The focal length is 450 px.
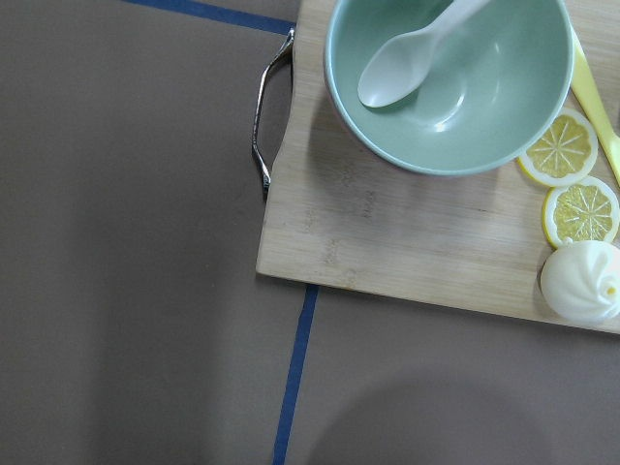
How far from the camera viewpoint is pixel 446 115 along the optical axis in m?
0.295

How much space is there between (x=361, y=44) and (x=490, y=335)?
22.6 cm

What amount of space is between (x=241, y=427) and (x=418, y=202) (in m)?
0.208

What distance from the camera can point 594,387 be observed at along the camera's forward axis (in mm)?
339

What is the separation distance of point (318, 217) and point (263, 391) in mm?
135

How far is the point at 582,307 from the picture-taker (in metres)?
0.300

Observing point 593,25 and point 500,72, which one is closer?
point 500,72

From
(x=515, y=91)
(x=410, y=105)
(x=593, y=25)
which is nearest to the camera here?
(x=515, y=91)

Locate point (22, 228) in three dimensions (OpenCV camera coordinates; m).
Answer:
(-0.205, -0.002, 0.317)

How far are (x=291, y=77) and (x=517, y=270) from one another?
0.704 feet

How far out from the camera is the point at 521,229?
1.057 ft

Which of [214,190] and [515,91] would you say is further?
[214,190]

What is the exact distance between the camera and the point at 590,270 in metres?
0.299

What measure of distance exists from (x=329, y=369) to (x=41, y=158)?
0.841 feet

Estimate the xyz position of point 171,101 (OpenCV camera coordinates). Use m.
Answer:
(-0.099, -0.092, 0.318)

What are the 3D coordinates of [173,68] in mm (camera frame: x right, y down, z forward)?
(-97, -115, 318)

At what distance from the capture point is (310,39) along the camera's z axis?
1.012 ft

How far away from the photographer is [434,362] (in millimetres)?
333

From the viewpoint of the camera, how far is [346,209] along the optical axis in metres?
0.316

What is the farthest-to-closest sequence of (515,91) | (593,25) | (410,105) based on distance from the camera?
(593,25)
(410,105)
(515,91)

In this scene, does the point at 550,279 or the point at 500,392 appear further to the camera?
the point at 500,392

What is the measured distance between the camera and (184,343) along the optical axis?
1.068 ft

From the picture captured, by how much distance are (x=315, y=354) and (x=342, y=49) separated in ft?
0.684
